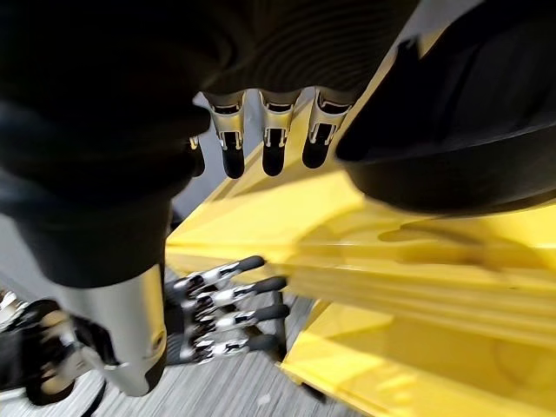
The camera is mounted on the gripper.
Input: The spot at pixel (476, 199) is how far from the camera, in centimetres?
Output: 16.0 centimetres
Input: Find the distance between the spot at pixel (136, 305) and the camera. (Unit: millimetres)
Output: 91 millimetres
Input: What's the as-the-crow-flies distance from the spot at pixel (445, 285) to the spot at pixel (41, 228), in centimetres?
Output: 19.9 centimetres
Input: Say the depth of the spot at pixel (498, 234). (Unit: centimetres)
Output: 16.1 centimetres
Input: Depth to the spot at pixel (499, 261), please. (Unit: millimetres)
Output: 154 millimetres
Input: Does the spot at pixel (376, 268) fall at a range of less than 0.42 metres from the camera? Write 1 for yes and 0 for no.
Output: 1
